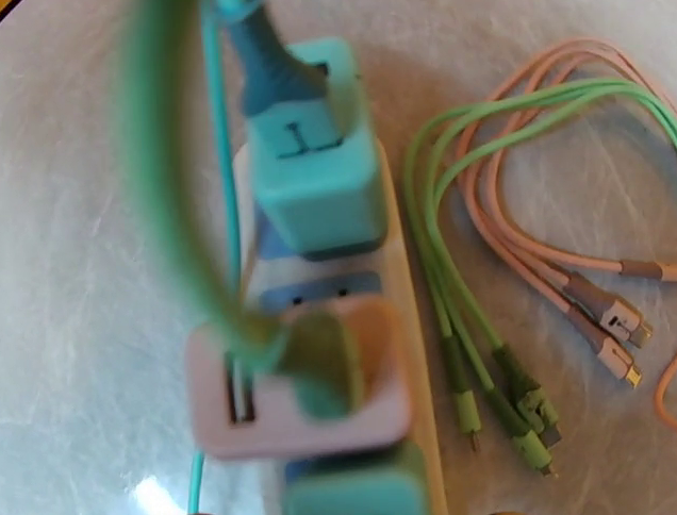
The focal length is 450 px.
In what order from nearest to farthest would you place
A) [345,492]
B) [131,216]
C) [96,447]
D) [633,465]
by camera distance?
1. [345,492]
2. [633,465]
3. [96,447]
4. [131,216]

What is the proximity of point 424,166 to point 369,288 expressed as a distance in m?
0.063

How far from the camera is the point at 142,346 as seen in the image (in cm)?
15.6

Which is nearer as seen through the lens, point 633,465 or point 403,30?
point 633,465

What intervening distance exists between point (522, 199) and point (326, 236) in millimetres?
87

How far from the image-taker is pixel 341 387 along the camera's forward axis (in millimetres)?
66

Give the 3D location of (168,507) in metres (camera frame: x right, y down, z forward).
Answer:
(-0.064, 0.090, 0.137)

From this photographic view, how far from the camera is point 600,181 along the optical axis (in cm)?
15.3

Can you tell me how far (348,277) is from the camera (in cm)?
12.3

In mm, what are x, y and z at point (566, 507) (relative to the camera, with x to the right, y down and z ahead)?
(79, 85, 121)

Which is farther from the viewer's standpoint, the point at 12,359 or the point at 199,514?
the point at 12,359

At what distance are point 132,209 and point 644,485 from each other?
23.2 centimetres

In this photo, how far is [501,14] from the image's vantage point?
0.598 ft

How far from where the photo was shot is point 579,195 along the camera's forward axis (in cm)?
15.3

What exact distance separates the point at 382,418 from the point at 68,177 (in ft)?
0.632

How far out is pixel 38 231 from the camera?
0.179 meters

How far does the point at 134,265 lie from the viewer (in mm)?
166
